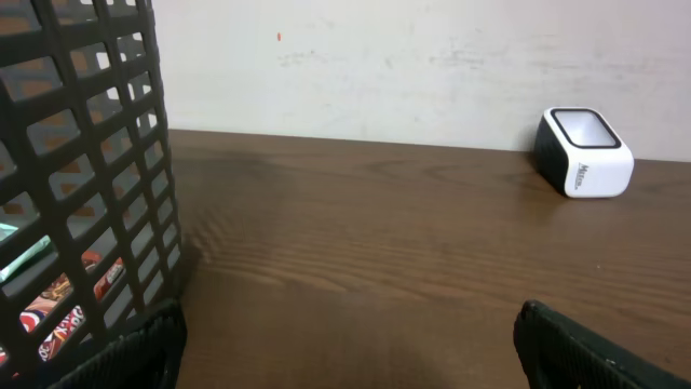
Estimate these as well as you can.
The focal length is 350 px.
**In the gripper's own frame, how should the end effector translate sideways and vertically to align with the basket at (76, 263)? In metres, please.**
0.13 metres to the left, 0.03 metres down

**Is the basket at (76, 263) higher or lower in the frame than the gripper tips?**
higher

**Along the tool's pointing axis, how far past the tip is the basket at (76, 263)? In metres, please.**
0.06 metres

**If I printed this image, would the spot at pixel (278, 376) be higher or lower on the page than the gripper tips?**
lower

